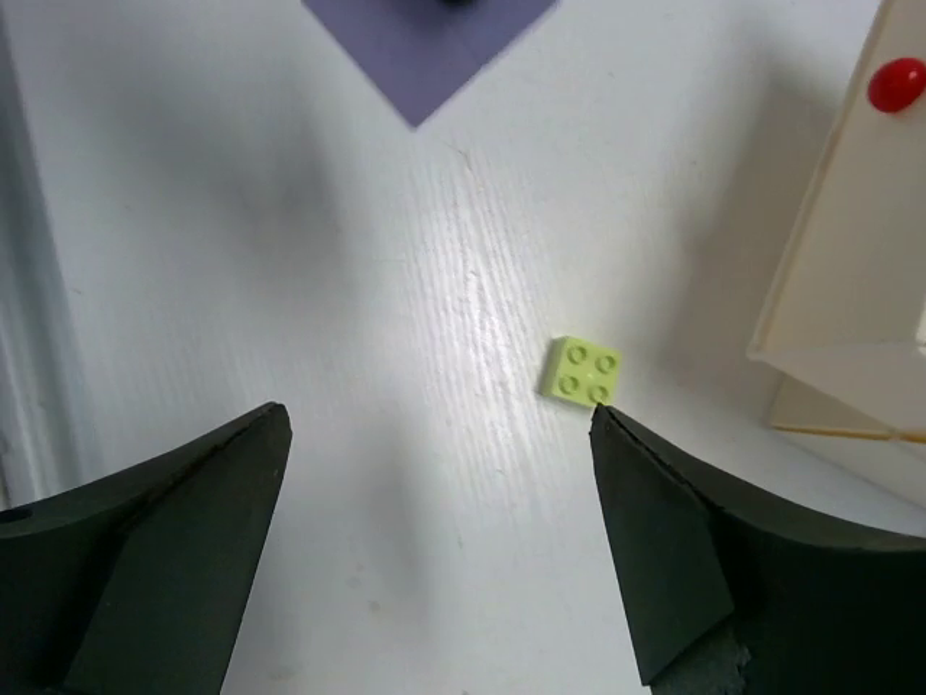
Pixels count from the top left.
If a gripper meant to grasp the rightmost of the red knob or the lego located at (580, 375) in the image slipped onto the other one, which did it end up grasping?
the lego

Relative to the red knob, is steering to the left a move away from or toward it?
away from

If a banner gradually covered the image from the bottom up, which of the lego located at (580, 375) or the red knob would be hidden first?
the lego

